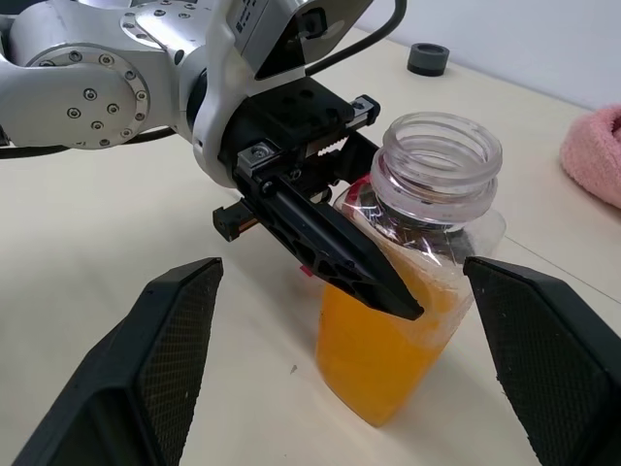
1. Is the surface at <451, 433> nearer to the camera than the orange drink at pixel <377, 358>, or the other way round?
orange drink at pixel <377, 358>
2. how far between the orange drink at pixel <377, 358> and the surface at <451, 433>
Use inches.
3.0
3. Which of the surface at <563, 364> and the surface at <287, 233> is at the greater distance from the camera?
surface at <287, 233>
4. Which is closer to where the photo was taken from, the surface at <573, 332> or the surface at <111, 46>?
surface at <573, 332>
